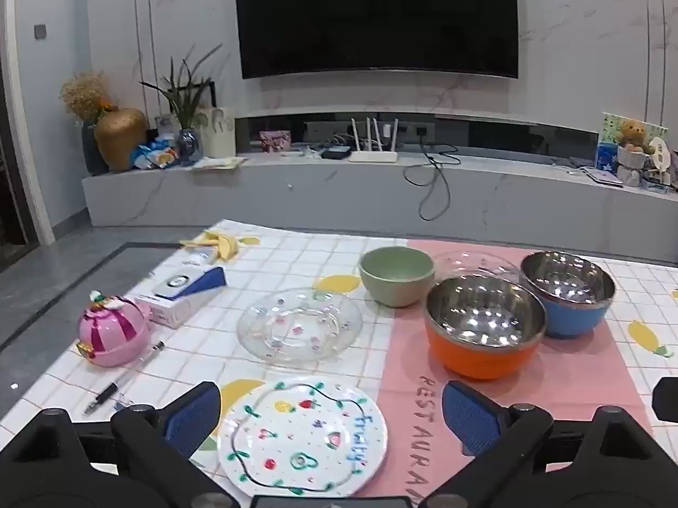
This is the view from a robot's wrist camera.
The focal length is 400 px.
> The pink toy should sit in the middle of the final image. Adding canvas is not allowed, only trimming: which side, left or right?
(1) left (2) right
2
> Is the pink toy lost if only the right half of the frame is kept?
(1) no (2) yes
2
